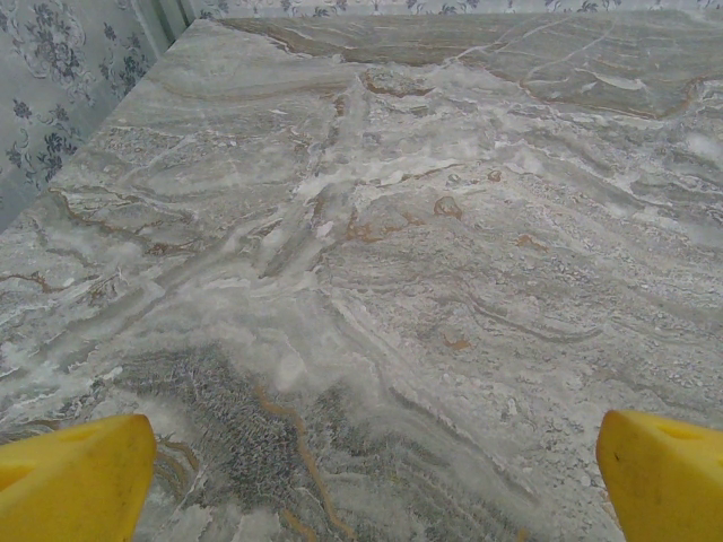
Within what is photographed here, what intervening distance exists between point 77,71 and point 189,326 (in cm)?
27.7

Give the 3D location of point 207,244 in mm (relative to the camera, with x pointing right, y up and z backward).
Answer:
(-79, 13, -218)

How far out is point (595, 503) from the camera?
135mm

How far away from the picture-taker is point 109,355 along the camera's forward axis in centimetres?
18.3

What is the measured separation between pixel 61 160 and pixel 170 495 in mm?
296

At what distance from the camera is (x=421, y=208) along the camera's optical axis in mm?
220

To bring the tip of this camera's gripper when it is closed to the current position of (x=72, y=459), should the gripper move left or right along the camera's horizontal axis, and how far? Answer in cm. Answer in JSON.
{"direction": "left", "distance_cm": 4.9}

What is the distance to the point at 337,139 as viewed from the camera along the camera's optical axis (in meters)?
0.261

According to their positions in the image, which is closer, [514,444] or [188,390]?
[514,444]

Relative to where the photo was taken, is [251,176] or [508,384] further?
[251,176]

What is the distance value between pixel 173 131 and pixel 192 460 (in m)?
0.213

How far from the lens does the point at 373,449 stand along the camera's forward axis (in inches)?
5.94

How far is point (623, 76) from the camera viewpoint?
0.277 m

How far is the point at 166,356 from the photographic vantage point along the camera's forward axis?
18.1 cm

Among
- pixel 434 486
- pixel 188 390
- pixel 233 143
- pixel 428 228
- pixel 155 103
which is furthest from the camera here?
pixel 155 103

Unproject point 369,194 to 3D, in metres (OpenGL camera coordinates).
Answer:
(0.002, 0.040, -0.230)

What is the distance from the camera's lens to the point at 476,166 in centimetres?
23.6

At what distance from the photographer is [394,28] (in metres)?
0.344

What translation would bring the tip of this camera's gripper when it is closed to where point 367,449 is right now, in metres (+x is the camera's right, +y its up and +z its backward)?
(-0.001, -0.026, -0.058)

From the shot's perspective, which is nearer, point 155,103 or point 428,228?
point 428,228

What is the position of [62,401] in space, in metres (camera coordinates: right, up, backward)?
(-0.119, -0.051, -0.172)

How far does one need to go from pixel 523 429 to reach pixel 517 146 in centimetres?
15.7

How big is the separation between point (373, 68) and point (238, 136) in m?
0.109

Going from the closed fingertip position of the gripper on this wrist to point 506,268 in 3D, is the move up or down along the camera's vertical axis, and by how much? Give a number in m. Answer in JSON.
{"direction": "up", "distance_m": 0.037}

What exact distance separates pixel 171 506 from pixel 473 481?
100mm

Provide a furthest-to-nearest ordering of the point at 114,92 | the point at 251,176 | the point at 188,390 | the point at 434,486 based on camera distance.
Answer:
the point at 114,92 > the point at 251,176 > the point at 188,390 > the point at 434,486

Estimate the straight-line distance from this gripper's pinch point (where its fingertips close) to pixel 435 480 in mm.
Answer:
63
